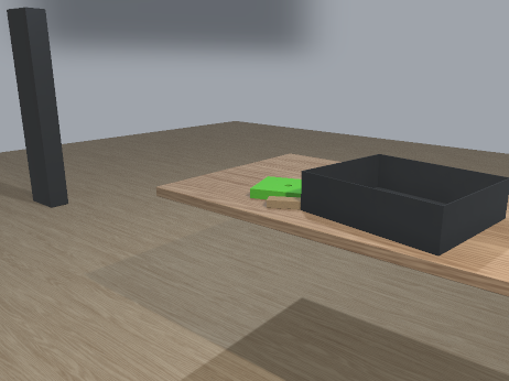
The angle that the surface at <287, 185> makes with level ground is 0°.
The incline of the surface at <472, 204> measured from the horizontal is 90°.
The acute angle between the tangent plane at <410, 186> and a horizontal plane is 90°.
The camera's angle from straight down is 74°.
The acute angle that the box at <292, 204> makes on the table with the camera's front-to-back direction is 78°.
